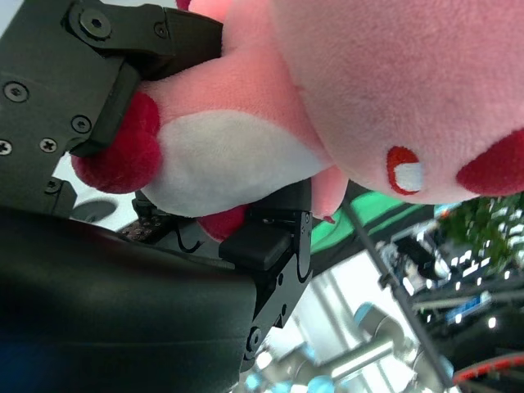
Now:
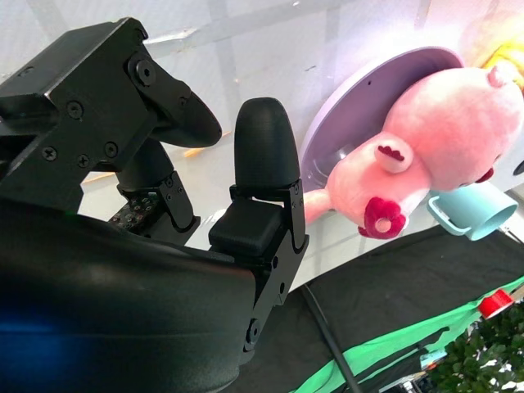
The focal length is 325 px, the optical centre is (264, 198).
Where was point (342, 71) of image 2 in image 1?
out of view
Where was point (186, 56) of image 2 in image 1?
out of view
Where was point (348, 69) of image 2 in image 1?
out of view
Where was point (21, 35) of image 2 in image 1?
out of view
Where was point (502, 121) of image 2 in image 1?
out of view
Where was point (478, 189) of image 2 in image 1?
out of view
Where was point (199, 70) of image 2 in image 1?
out of view
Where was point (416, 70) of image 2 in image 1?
out of view
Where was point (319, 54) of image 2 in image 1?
out of view
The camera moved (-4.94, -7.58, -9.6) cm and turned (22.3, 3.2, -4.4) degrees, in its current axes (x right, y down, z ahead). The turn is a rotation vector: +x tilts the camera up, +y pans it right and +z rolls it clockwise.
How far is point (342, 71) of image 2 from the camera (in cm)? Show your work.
Match in image 1: out of view, so can't triangulate
Estimated depth ≈ 28.9 cm
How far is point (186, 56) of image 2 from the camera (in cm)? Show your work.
Match in image 1: out of view, so can't triangulate
Estimated depth ≈ 21.9 cm
